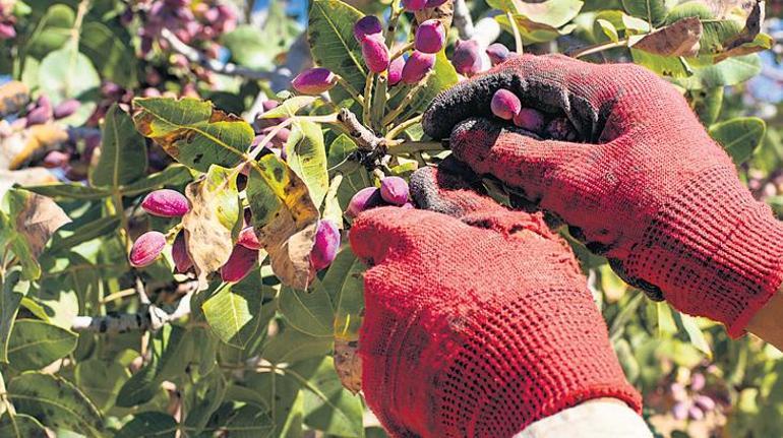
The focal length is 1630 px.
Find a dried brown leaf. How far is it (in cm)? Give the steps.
Pixel: (673, 39)
Edges: (635, 48), (703, 29)
Span in pixels = √((703 − 635)² + (48 − 29)²) = 71 px
Actual span ≈ 3.7 cm
Depth = focal length × actual span ÷ span in pixels = 1630 × 3.7 ÷ 71 = 84.9 cm
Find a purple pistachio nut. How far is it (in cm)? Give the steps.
Pixel: (324, 245)
Edges: (318, 269), (330, 221)
Span in pixels = √((330 − 318)² + (269 − 221)²) = 49 px
Actual span ≈ 2.2 cm
Depth = focal length × actual span ÷ span in pixels = 1630 × 2.2 ÷ 49 = 73.2 cm
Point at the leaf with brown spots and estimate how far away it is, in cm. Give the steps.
Pixel: (283, 219)
Edges: (266, 154), (301, 289)
Span in pixels = √((301 − 266)² + (289 − 154)²) = 139 px
Actual span ≈ 6.0 cm
Depth = focal length × actual span ÷ span in pixels = 1630 × 6.0 ÷ 139 = 70.4 cm
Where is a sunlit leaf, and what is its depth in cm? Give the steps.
Pixel: (193, 131)
Edges: (134, 106), (247, 149)
Span in pixels = √((247 − 134)² + (149 − 106)²) = 121 px
Actual span ≈ 5.7 cm
Depth = focal length × actual span ÷ span in pixels = 1630 × 5.7 ÷ 121 = 76.8 cm
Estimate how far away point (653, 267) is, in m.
0.75
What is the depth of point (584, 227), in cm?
75.8
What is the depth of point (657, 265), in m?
0.75
